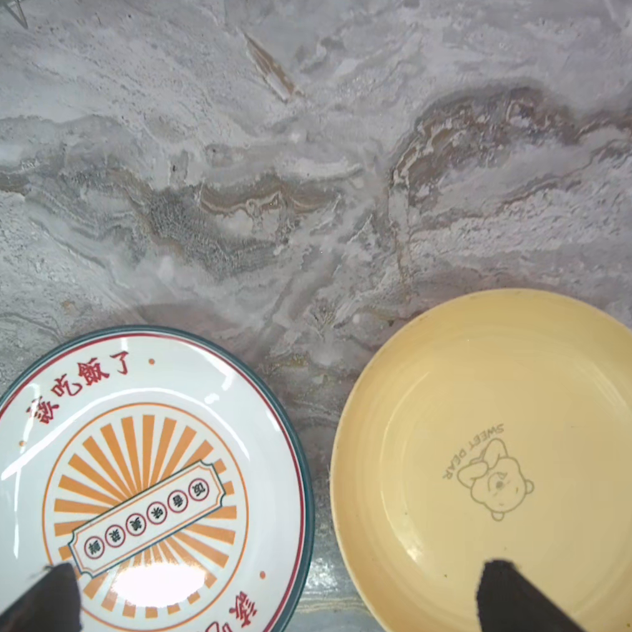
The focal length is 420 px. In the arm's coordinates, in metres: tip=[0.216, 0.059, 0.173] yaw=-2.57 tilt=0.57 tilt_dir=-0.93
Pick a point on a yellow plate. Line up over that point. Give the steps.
Yellow plate: at (524, 481)
Where the gripper would land: (284, 471)
Offset right in the picture ~ 0.140 m
Offset up in the picture ~ -0.008 m
Picture right, in the arm's axes = (cos(yaw), sin(yaw)) = (cos(-2.57), sin(-2.57)) = (-0.841, -0.541)
Picture up, in the arm's axes = (-sin(yaw), cos(yaw)) = (0.541, -0.841)
Move = offset right * picture right + offset up * picture up = 0.140 * (-0.841, -0.541) + (-0.008) * (0.541, -0.841) = (-0.122, -0.069) m
Target = tip + move = (0.216, 0.059) + (-0.122, -0.069) = (0.094, -0.010) m
Length of the move = sqrt((-0.122)**2 + (-0.069)**2) = 0.140 m
Lined up before moving (within 0.02 m)? 0.140 >= 0.02, so no
